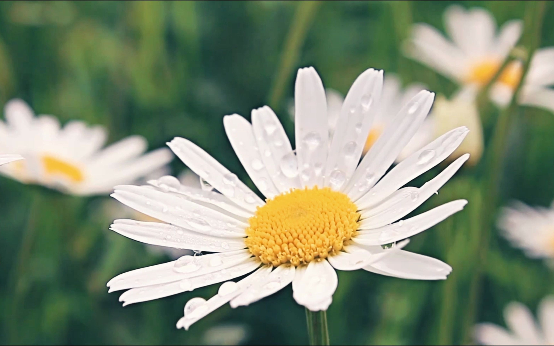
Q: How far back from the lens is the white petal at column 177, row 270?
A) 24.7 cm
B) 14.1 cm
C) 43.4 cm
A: B) 14.1 cm
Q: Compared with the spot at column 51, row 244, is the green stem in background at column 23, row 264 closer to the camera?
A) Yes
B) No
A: A) Yes
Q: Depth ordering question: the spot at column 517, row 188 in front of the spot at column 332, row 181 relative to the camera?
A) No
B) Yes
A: A) No
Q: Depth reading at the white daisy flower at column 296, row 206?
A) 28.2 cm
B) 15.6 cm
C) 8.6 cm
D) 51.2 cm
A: B) 15.6 cm
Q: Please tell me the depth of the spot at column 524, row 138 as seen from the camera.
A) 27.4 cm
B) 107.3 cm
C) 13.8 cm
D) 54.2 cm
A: A) 27.4 cm
